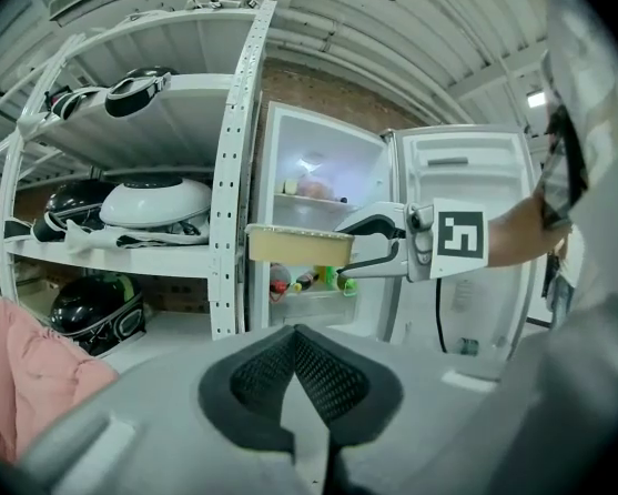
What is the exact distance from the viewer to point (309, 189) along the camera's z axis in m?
0.621

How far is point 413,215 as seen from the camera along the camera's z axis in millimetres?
193

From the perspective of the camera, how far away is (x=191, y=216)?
424 mm

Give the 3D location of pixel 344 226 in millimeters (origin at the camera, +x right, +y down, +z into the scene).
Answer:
(53, -30, 246)

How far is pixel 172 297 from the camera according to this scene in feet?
2.645

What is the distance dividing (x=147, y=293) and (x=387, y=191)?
1.380m

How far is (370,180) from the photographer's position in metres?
0.670

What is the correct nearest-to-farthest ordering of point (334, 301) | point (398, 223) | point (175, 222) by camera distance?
point (398, 223) < point (175, 222) < point (334, 301)

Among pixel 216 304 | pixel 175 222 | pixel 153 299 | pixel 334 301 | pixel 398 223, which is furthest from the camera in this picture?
pixel 153 299

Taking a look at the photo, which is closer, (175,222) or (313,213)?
(175,222)

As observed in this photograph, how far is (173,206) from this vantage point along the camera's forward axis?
0.362m

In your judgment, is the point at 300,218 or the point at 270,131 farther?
the point at 300,218

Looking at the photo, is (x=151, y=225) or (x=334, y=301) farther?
(x=334, y=301)

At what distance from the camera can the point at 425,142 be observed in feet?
1.502

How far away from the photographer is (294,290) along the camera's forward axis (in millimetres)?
625

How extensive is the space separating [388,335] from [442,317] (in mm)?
194

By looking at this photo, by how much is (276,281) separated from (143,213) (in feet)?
1.448

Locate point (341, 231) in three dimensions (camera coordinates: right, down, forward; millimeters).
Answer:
(48, -24, 247)

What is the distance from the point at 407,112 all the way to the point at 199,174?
6.713ft

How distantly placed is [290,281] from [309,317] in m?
0.172

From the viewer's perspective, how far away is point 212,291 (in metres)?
0.295

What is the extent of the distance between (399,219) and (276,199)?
538mm

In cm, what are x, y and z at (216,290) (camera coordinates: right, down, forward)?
(-18.1, 8.6, 29.8)
